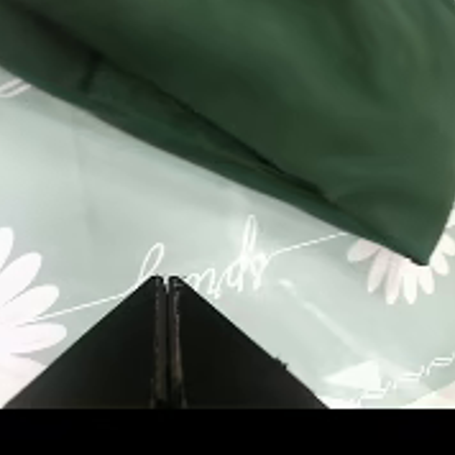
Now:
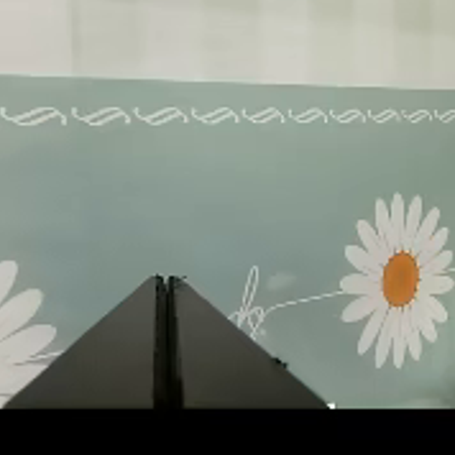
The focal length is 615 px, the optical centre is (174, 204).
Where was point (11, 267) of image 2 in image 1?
[8, 233]
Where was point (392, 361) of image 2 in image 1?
[404, 297]
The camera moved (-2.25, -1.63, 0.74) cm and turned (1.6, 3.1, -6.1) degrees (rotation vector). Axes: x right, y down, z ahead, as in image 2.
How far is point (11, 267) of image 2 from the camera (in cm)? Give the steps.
In image 1: (8, 233)
Lens distortion: small
Corrected for the turn = (8, 233) rotated by (-1.6, -3.1, 6.1) degrees = (-32, 231)
Disparity in x = -32 - 11 = -43 px
Pixels from centre = -32 - 174 = -206 px
Depth = (focal length · move right - pixels from centre · move ahead) / disparity = (615 · (-2.25) - (-206) · 0.74) / (-43) = (-1383.75 - (-152.44)) / (-43) = -1231.31 / (-43) = 28.6 cm
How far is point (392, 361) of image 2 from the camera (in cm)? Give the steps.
In image 1: (404, 297)
Lens distortion: small
Corrected for the turn = (404, 297) rotated by (-1.6, -3.1, 6.1) degrees = (356, 335)
Disparity in x = 356 - 392 = -36 px
Pixels from centre = 356 - 174 = 182 px
Depth = (focal length · move right - pixels from centre · move ahead) / disparity = (615 · (-2.25) - 182 · 0.74) / (-36) = (-1383.75 - 134.68) / (-36) = -1518.43 / (-36) = 42.2 cm
